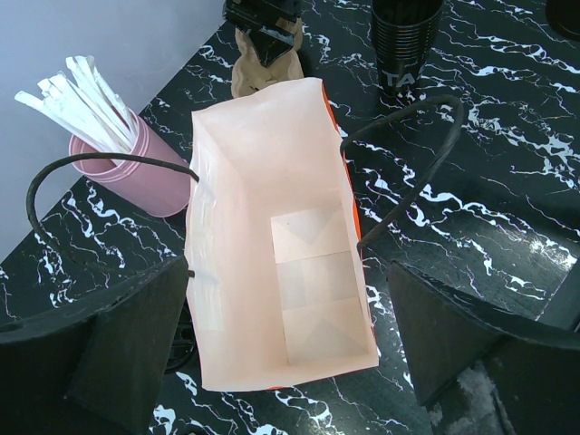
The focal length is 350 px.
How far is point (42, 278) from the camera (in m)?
0.588
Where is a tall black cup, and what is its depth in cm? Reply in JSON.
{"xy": [410, 44], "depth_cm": 45.0}
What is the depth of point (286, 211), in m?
0.526
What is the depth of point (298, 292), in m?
0.492
